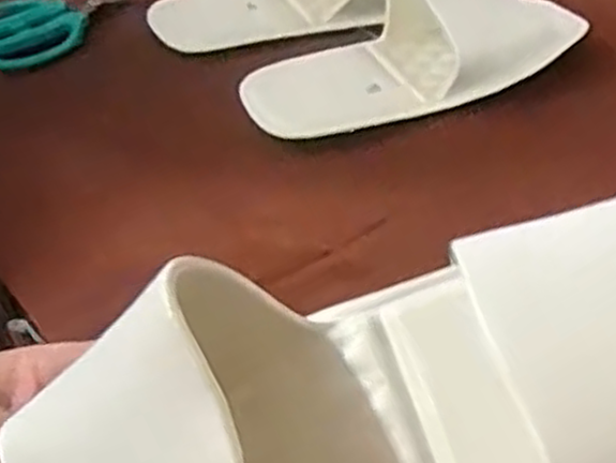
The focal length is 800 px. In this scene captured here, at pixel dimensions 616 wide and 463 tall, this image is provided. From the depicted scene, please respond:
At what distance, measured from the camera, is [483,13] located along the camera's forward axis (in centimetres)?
59.5

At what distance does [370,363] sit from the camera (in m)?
0.24

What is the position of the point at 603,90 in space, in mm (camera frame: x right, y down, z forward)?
(214, -102, 568)

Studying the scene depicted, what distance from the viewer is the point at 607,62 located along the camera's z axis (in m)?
0.59

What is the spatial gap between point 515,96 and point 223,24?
0.23 m

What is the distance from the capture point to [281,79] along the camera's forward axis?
0.58 meters

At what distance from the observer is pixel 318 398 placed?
0.24m

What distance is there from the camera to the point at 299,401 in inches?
9.52

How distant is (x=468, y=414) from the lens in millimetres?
221

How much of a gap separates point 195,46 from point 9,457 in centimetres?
43.7

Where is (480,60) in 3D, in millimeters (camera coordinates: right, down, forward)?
(124, -121, 574)

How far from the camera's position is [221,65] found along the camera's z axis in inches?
24.96

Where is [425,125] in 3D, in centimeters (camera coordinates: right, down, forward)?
(8.3, -7.2, 55.7)

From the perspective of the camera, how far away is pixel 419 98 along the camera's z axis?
552mm
